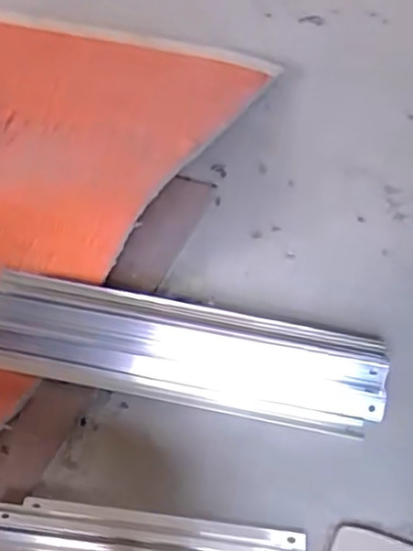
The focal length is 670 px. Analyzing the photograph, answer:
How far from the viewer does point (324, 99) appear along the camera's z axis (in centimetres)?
92.8

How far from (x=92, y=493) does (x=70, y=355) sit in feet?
0.407

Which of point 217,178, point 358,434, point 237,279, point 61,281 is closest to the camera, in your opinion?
point 358,434

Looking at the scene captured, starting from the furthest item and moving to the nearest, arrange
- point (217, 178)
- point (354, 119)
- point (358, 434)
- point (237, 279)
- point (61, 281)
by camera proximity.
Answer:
1. point (354, 119)
2. point (217, 178)
3. point (237, 279)
4. point (61, 281)
5. point (358, 434)

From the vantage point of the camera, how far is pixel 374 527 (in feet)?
1.581

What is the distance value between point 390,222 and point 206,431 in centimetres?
34.1

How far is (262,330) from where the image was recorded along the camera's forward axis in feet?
1.886

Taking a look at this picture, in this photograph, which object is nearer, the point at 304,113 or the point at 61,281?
the point at 61,281

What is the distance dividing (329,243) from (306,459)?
0.268 metres

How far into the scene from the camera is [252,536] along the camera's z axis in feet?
1.519

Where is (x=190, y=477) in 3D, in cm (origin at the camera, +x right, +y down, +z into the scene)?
(-1.3, 15.8, 50.6)

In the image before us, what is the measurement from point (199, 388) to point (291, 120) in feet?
1.477

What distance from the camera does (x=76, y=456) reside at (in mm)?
516

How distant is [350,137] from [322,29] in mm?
300

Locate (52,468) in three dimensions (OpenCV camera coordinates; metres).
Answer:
(-0.121, 0.152, 0.505)

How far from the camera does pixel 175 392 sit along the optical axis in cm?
55.8

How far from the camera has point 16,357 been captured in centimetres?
56.1

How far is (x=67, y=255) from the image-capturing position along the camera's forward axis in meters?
0.633

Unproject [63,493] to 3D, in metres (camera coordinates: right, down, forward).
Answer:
(-0.110, 0.168, 0.493)

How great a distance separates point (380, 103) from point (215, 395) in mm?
530

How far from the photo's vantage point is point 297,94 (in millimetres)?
933

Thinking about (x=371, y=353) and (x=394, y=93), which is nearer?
(x=371, y=353)

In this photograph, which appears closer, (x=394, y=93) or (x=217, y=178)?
(x=217, y=178)
